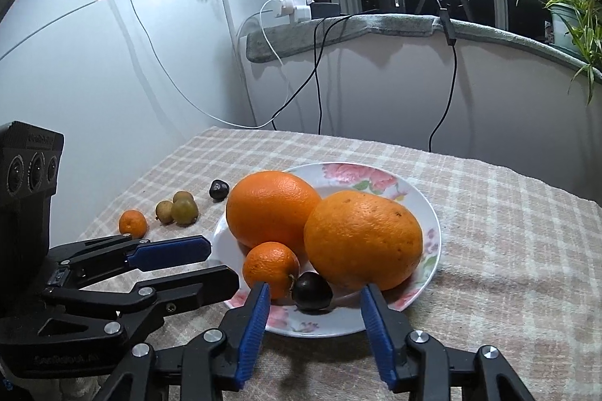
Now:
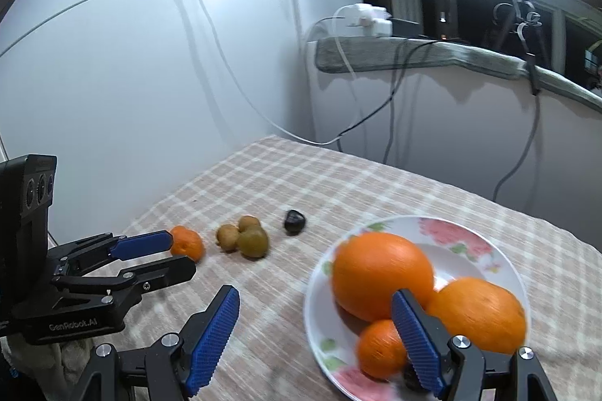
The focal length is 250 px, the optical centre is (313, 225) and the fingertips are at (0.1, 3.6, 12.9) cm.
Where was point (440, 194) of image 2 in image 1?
[358, 149]
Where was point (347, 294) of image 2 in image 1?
[237, 226]
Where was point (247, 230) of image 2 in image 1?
[178, 200]
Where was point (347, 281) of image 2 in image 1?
[235, 213]
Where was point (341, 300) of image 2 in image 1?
[236, 235]
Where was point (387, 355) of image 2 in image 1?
[262, 268]
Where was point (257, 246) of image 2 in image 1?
[186, 213]
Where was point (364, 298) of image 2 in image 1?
[252, 226]
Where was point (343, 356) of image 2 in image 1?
[240, 284]
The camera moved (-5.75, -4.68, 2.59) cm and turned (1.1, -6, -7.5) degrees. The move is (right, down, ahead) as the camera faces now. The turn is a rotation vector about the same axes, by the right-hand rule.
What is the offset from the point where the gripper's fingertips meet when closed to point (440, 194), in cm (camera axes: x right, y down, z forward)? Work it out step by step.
Same point in image 1: (358, 149)
Lens distortion: too large to triangulate
Depth ≈ 29.4 cm
Right of the camera ≈ 16.6 cm
Down from the camera ≈ -4.0 cm
Offset = (right, down, depth) - fingertips = (16.6, -4.0, 29.4) - (0.1, 3.6, 12.9) = (16.5, -7.6, 16.5) cm
Between the fingers? no
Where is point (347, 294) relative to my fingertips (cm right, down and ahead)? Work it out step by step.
Same point in image 1: (237, 226)
Lens distortion: small
Without the rotation = (237, 226) rotated by (-1.1, 6, 7.5) degrees = (265, 223)
Shift in x = 265 - 347 = -82 px
Pixels from centre = 265 - 313 = -48 px
Depth = (focal length · move right - pixels from centre · move ahead) / shift = (250 · (-5.75) - (-48) · 2.59) / (-82) = (-1437.5 - (-124.32)) / (-82) = -1313.18 / (-82) = 16.0 cm
Right of the camera ≈ 2.3 cm
Down from the camera ≈ 4.6 cm
Offset = (right, down, depth) - fingertips = (2.3, 4.6, 16.0) - (0.1, 3.6, 12.9) = (2.2, 1.0, 3.1) cm
Between the fingers? no
